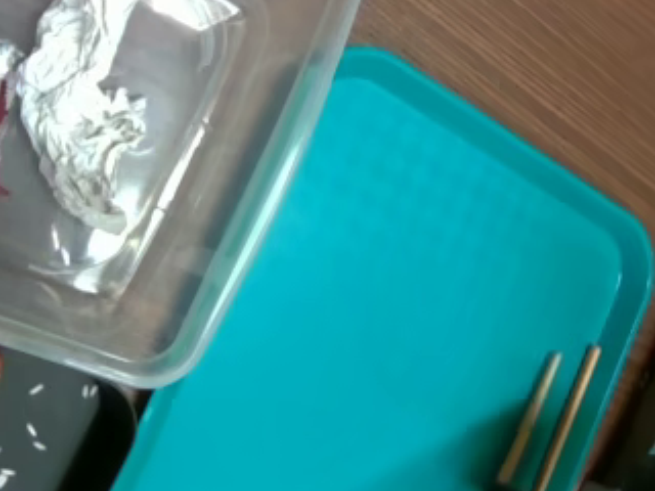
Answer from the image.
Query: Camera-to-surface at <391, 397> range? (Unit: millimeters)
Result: 401 mm
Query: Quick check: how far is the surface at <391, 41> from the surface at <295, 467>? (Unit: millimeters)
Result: 247 mm
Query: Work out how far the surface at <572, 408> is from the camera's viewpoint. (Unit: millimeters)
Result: 463 mm
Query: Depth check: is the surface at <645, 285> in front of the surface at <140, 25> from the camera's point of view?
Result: no
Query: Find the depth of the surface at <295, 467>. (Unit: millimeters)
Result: 377 mm
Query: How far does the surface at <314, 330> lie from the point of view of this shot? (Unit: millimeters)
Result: 372 mm
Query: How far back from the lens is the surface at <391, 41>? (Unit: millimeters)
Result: 377 mm
